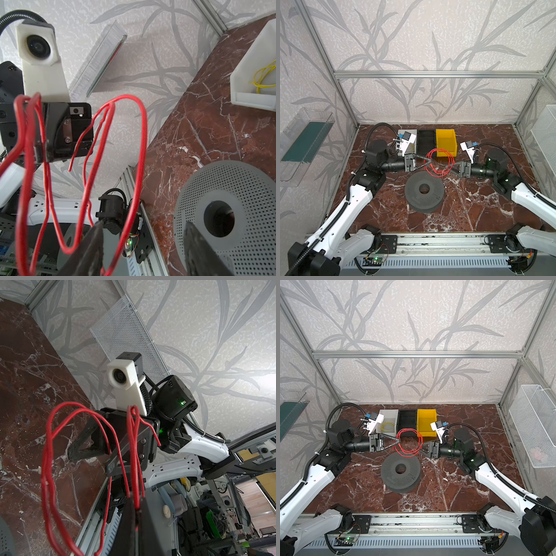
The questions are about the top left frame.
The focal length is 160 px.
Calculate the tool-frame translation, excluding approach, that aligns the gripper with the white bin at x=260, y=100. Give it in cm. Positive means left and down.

-25.9, -0.8

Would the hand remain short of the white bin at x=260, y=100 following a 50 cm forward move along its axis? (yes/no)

no

